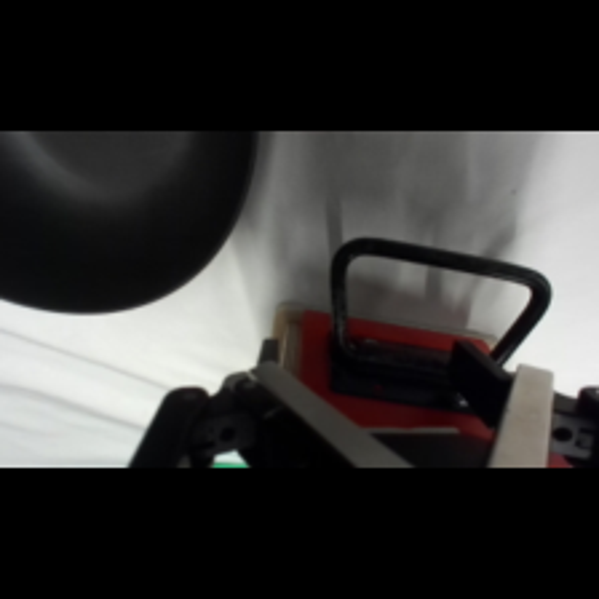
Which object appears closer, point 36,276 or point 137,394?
point 36,276

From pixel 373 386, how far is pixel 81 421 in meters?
0.276

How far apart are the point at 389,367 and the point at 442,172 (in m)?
0.105

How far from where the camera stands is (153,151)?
17.0 cm

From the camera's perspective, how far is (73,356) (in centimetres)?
25.0

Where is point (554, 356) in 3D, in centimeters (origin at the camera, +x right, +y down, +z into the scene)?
(17.7, 3.7, 22.5)

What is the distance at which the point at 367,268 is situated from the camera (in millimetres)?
198

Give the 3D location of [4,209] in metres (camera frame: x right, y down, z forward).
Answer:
(-0.150, -0.047, 0.163)

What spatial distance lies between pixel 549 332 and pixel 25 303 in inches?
11.72

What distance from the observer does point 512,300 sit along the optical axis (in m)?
0.204

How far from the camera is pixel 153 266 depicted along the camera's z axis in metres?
0.161

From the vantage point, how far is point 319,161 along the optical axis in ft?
0.554

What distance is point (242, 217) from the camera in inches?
7.34

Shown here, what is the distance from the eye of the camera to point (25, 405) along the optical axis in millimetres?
283

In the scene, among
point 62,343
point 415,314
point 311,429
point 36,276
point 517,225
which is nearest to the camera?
point 311,429

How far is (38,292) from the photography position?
0.491ft

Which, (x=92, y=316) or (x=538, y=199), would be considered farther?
(x=92, y=316)

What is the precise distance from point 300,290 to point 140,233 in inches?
3.85

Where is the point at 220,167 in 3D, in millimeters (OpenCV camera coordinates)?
(-38, -66, 155)

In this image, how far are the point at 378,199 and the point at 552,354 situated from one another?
0.548 feet

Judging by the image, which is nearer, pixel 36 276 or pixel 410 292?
pixel 36 276

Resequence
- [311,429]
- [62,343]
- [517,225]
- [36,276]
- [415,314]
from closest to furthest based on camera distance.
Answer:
[311,429] < [36,276] < [517,225] < [415,314] < [62,343]

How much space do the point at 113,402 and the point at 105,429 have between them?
0.132 ft
